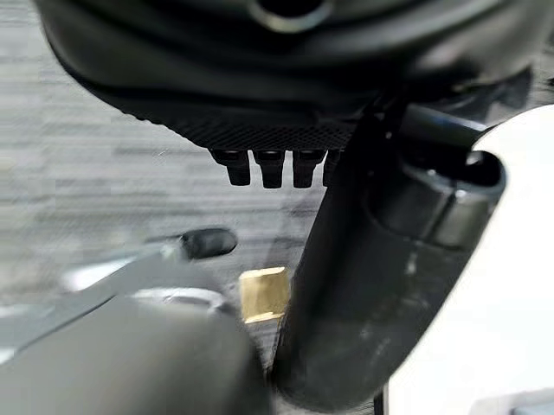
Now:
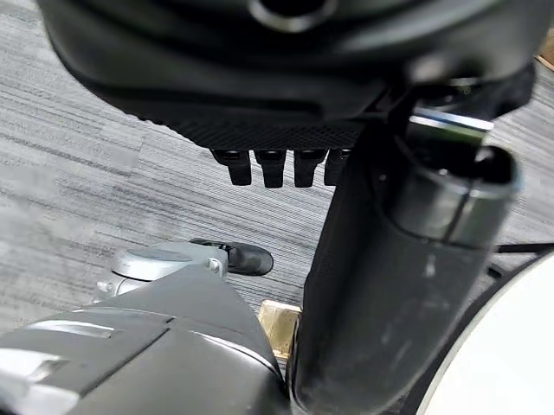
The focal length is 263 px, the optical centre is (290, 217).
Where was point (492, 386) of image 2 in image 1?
hidden
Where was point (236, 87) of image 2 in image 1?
on the gripper
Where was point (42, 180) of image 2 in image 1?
out of view
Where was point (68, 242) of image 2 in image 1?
[5, 295]
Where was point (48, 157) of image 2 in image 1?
out of view
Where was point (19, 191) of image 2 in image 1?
out of view
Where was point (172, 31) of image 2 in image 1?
on the gripper
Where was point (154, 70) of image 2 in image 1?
on the gripper
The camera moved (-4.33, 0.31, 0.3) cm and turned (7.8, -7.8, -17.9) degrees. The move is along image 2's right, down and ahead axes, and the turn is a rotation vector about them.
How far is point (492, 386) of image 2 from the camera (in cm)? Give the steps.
Same point in image 1: hidden, so can't triangulate
Depth: about 27.8 cm
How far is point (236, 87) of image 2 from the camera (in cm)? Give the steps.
Same point in image 1: it moves with the camera, so can't triangulate
Depth: about 5.2 cm
